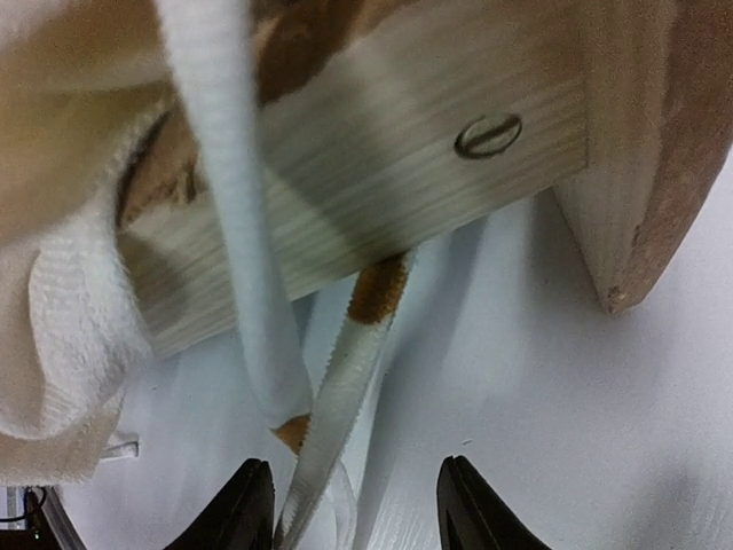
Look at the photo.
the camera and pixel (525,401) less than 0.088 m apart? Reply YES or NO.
NO.
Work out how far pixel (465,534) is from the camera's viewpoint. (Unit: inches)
3
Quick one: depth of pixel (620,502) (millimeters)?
95
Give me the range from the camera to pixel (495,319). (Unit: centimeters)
14
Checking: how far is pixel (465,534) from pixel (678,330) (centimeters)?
10
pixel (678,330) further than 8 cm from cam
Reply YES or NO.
YES.
